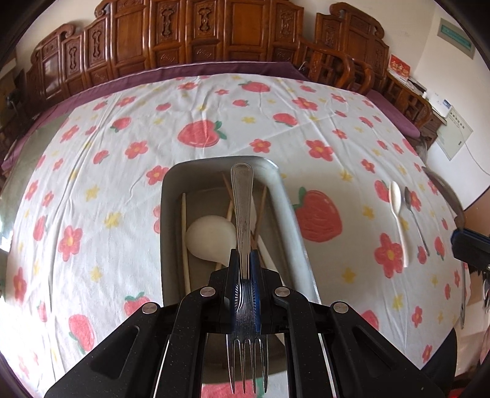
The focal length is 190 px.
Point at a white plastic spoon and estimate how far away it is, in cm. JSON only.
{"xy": [211, 235], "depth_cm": 18.3}
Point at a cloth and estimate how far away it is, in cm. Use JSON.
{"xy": [325, 144], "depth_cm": 31.8}
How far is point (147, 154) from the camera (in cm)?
26.5
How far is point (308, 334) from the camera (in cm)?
5.3
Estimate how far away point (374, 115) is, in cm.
45.5
